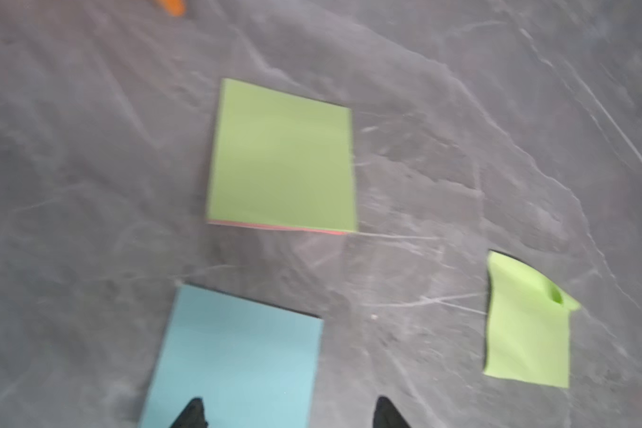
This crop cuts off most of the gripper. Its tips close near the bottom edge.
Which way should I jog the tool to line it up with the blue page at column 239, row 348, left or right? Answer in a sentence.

Measured against the claw, the blue page at column 239, row 348 lies left.

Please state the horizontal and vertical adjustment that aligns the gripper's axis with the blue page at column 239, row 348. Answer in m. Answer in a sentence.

In gripper coordinates, pointing the fingers straight at the blue page at column 239, row 348 calls for a shift of 0.027m to the left and 0.030m down.

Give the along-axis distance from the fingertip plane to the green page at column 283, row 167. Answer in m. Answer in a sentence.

The approach-axis offset between the TCP and the green page at column 283, row 167 is 0.106m.

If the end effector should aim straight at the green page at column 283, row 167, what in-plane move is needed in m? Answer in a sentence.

For a straight-on approach to the green page at column 283, row 167, shift the end effector 0.007m to the left and 0.040m up.

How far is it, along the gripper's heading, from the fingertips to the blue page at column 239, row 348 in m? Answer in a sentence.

The forward offset of the blue page at column 239, row 348 from the gripper's fingertips along the tool axis is 0.053m.

